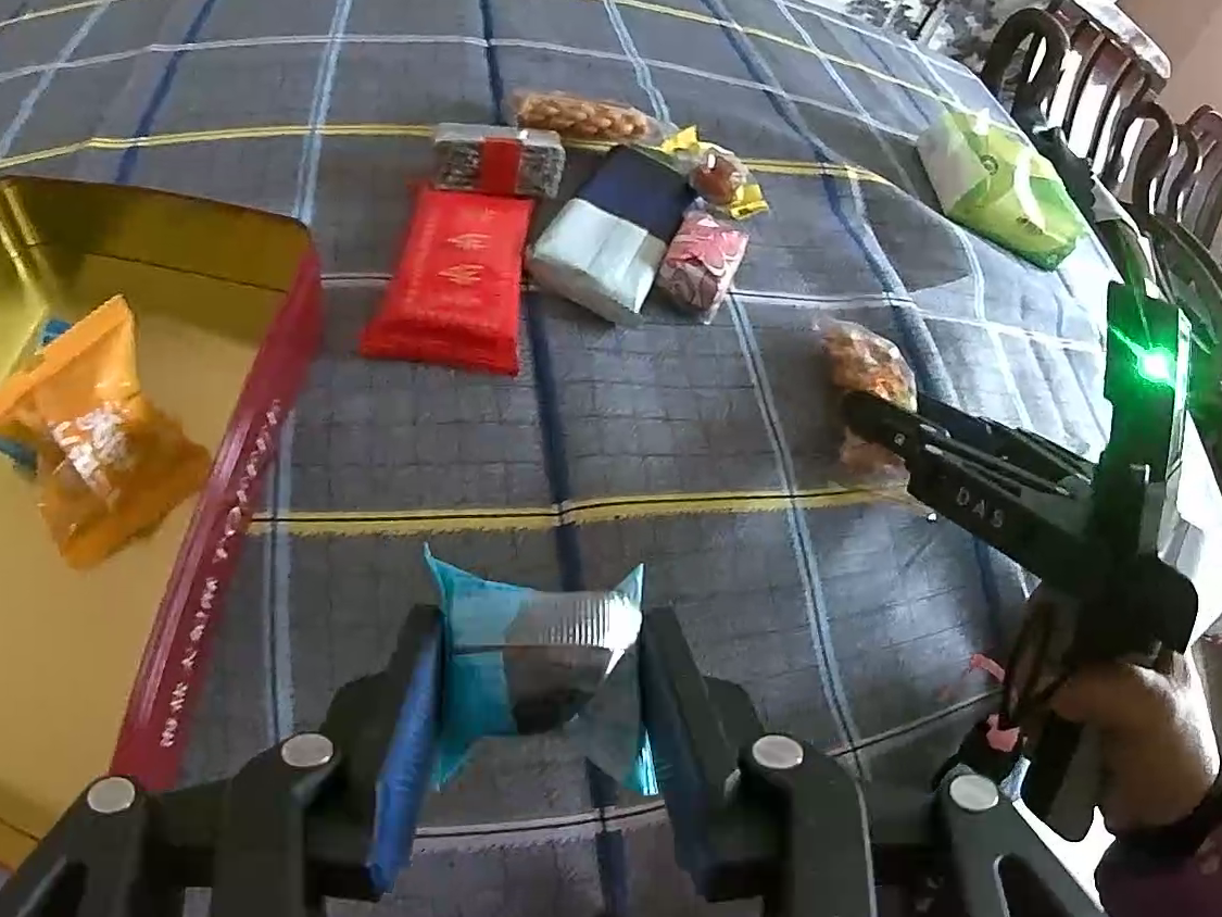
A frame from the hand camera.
[request] Is less or more of the orange packet at x=102, y=447 found on the photo's right half than on its left half?
[reply] Less
[request] Compared with the left side of the image, does the right side show more or less of the plaid cloth at x=390, y=45?
[reply] Less
[request] If you swept your gaze across the photo from one side edge to the other, which edge, right or left, should you start from to reach the orange packet at x=102, y=447 as early as possible?
[reply] Left
[request] Moving the plaid cloth at x=390, y=45 away from the photo's centre by pulling: which side is the puller on, right or left?
[reply] Left
